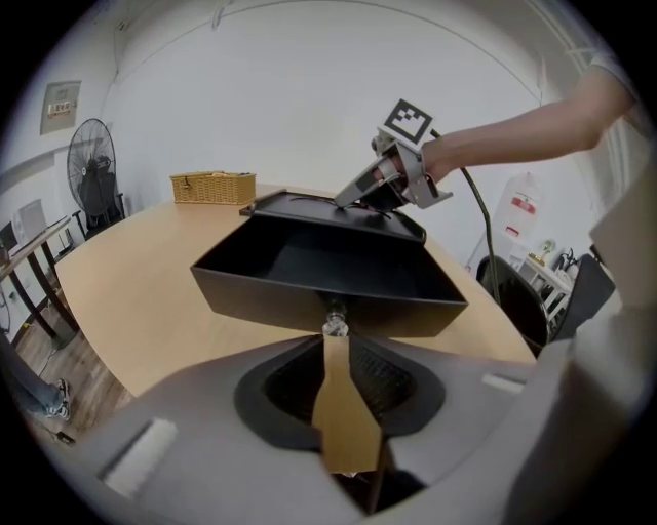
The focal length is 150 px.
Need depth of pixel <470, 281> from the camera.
26.9cm.
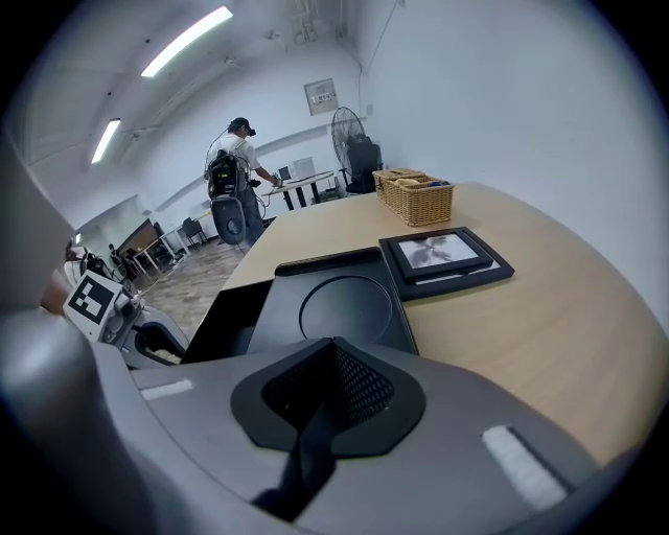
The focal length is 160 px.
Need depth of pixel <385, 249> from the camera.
28.9cm.
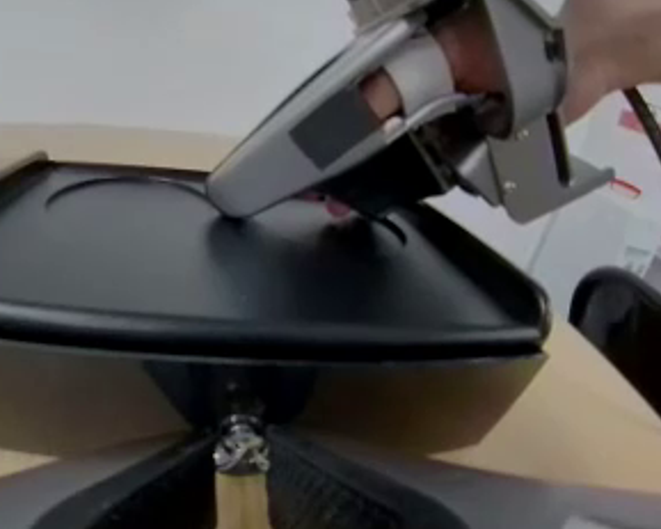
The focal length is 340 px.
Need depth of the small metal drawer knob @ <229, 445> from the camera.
10.3cm.
